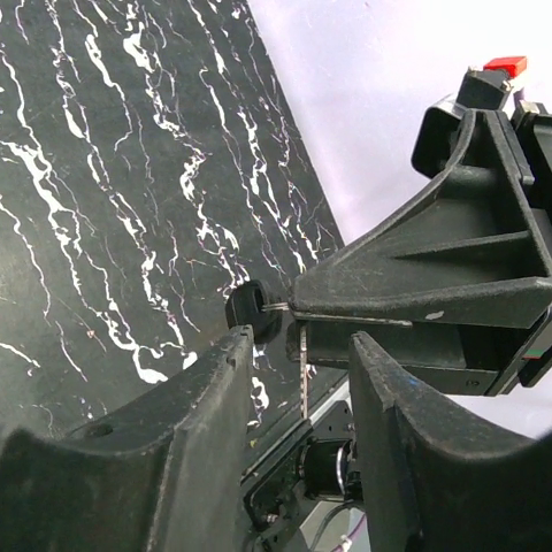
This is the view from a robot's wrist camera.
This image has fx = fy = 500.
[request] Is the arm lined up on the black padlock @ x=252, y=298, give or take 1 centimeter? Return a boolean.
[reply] false
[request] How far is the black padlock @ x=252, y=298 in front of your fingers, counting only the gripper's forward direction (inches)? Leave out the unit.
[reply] 1.2
